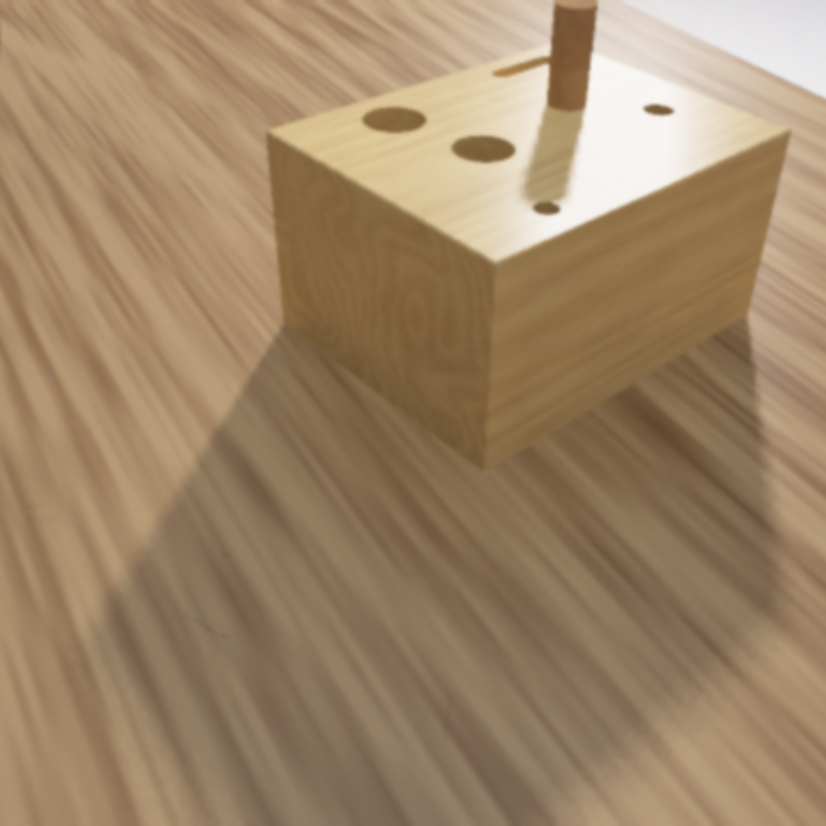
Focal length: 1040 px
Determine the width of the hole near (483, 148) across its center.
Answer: about 0.6 in
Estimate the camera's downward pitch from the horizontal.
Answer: about 39 degrees
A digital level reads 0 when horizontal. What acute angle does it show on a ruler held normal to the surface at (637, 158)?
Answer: about 90 degrees
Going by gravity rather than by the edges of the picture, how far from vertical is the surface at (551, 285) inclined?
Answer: about 0 degrees
